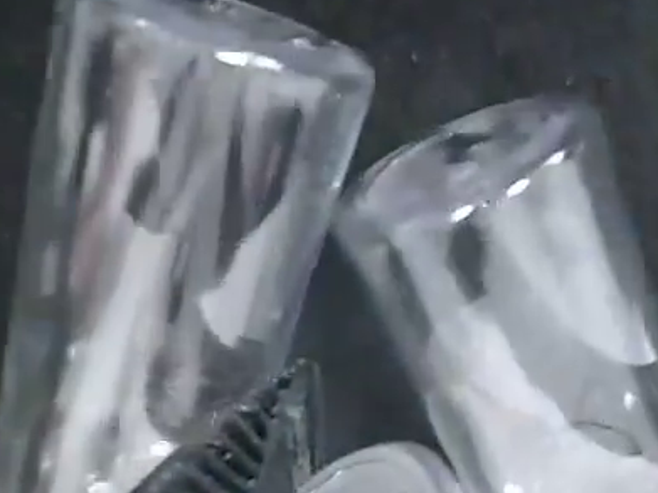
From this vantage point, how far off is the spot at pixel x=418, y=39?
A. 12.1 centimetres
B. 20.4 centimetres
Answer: A
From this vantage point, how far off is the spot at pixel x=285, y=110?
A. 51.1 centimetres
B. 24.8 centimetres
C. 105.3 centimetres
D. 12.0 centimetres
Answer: D
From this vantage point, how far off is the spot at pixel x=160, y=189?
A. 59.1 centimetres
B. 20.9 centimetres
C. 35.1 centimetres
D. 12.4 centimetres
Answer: D
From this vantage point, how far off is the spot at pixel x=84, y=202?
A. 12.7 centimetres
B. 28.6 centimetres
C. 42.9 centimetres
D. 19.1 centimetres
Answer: A
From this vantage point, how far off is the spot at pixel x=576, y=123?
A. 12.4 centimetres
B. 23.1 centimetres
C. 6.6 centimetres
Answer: A
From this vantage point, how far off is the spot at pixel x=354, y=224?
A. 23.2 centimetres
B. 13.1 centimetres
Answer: B
